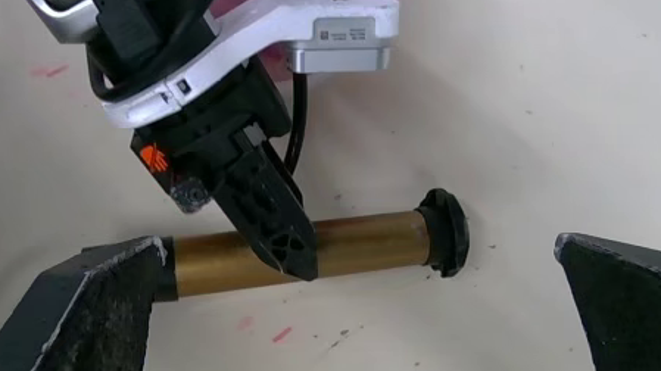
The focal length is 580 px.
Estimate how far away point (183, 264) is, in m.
0.26
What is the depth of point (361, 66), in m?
0.22
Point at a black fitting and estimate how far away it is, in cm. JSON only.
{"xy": [440, 208], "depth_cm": 30.3}
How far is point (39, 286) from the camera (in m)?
0.07
